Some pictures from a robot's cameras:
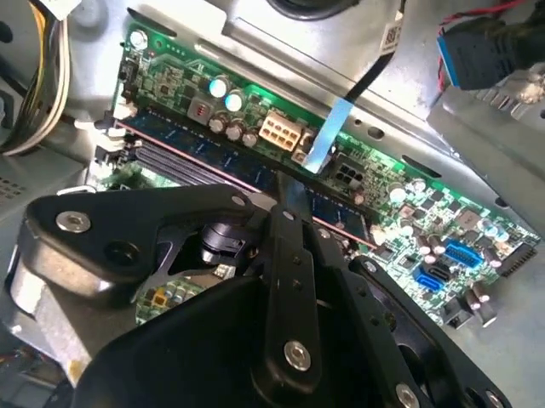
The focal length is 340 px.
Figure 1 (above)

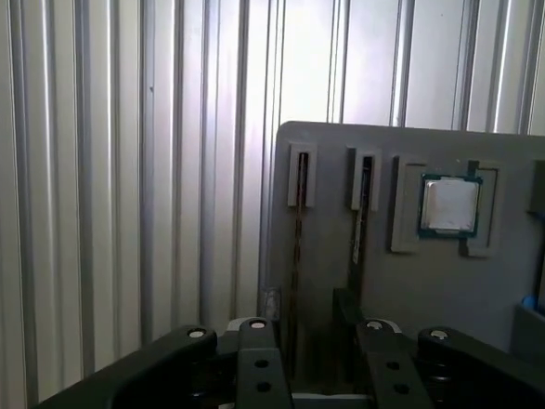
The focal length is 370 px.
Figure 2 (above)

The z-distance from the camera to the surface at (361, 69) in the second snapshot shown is 22cm.
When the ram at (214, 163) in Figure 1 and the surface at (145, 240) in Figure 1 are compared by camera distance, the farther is the ram at (214, 163) in Figure 1.
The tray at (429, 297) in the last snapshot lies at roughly 23cm from the camera.
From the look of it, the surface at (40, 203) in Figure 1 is 7cm from the camera.
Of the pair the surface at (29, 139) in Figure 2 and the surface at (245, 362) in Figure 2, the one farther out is the surface at (29, 139) in Figure 2.
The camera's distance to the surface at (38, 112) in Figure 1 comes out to 18cm.
